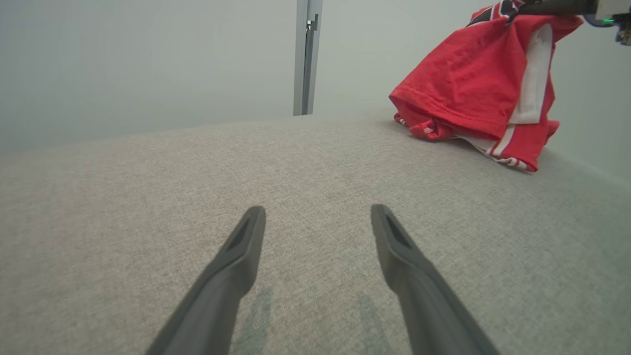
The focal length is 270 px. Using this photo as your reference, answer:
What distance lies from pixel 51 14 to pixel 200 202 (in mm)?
484

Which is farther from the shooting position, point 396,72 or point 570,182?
point 396,72

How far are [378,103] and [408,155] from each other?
0.677m

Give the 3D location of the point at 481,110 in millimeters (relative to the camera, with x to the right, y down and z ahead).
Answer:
(196, -79, 311)

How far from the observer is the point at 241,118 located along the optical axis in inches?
26.00

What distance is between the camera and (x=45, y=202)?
0.167m

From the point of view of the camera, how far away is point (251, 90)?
64.7 centimetres

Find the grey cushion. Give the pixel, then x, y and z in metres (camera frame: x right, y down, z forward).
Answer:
[301, 165], at (-0.012, -0.010, 0.234)

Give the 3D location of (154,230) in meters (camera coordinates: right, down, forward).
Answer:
(-0.093, 0.031, 0.153)

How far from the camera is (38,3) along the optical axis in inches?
15.51

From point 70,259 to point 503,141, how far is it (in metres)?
0.385

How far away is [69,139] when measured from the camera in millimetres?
485

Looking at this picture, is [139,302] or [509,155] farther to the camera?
[509,155]

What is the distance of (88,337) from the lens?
3.92 inches

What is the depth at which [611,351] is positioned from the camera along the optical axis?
0.386 feet

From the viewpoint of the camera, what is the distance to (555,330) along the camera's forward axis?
0.123m

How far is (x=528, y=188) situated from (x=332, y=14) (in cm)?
63.0

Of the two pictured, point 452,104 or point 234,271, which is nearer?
point 234,271
